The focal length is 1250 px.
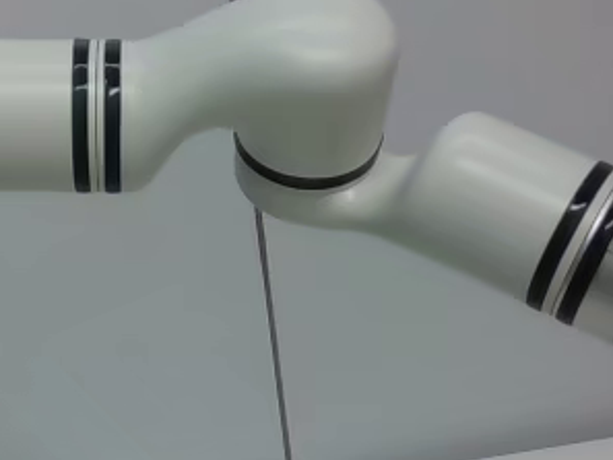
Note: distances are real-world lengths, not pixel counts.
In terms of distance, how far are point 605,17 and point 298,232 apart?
24.9cm

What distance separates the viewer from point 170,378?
86.9 cm

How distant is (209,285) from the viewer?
862 mm

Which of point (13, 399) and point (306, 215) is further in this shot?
point (13, 399)

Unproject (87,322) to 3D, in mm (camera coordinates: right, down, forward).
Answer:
(-150, 64, 849)

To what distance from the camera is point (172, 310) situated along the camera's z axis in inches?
33.88

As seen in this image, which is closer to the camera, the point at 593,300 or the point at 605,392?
the point at 593,300

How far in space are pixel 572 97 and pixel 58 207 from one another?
0.358m

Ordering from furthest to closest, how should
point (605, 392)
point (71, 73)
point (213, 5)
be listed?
1. point (605, 392)
2. point (213, 5)
3. point (71, 73)

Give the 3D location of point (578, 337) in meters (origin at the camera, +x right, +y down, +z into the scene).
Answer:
(0.196, 0.079, 0.926)

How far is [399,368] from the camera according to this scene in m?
0.905

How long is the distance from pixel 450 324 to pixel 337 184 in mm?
428

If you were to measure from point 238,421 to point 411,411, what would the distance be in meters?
0.128

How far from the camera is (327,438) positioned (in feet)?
2.971

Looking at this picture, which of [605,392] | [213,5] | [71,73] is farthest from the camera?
[605,392]

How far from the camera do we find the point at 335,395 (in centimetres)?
89.9

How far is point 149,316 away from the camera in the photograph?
85.8 cm

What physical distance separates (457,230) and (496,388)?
17.96 inches

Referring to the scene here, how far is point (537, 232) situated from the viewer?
1.570 feet

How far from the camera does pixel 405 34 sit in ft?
2.796

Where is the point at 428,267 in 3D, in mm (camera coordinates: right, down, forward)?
(86, 27, 893)

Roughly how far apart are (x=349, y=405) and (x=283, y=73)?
486mm
